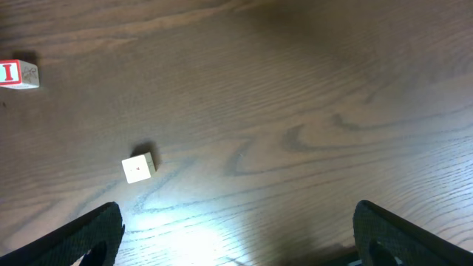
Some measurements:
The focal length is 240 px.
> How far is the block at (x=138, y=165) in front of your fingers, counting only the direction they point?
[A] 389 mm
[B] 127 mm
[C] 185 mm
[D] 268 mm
[C] 185 mm
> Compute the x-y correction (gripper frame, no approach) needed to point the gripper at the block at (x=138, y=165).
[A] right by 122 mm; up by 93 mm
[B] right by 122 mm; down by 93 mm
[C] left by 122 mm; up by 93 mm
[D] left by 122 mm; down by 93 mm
[D] left by 122 mm; down by 93 mm
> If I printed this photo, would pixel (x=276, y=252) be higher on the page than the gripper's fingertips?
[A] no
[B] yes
[A] no
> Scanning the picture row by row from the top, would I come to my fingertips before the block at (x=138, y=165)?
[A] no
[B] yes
[A] no
